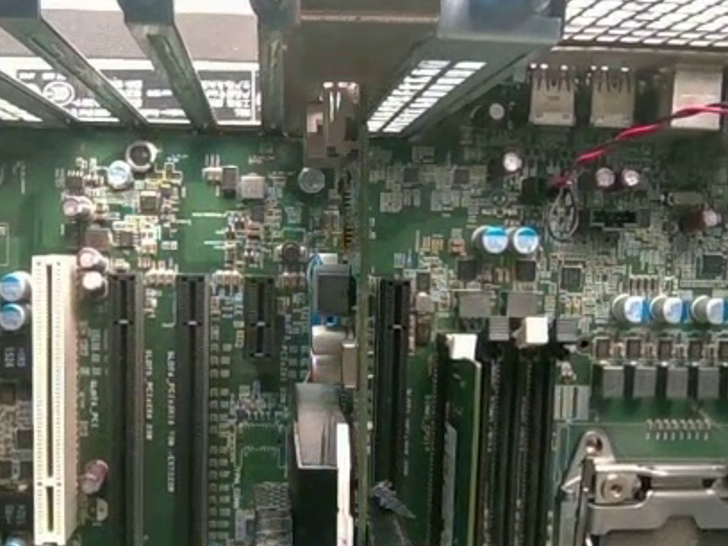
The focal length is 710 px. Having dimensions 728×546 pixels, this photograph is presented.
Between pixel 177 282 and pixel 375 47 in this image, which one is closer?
pixel 375 47

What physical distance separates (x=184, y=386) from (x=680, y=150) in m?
0.170

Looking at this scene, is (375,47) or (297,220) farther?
(297,220)

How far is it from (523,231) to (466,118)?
39mm

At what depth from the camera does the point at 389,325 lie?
216 mm

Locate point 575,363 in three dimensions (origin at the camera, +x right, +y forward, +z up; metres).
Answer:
(0.067, 0.231, -0.029)

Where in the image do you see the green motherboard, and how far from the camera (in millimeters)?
(259, 461), 219 millimeters

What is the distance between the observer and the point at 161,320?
21.2cm

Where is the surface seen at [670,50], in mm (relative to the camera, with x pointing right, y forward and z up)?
(80, 193, 58)

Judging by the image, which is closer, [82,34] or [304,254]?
[82,34]

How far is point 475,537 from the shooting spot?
0.739ft

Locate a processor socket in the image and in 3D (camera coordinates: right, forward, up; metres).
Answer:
(670, 532), at (0.099, 0.235, -0.085)

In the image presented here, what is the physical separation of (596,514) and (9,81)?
21.0 centimetres

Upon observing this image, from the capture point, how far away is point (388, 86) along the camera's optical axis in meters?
0.146

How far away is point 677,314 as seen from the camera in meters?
0.229

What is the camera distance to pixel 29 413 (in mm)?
208

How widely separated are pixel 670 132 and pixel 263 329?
0.434 feet

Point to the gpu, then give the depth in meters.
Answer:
(320,505), 0.119 meters

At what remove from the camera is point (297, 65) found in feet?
0.417

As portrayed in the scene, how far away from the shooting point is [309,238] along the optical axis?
21.8 centimetres
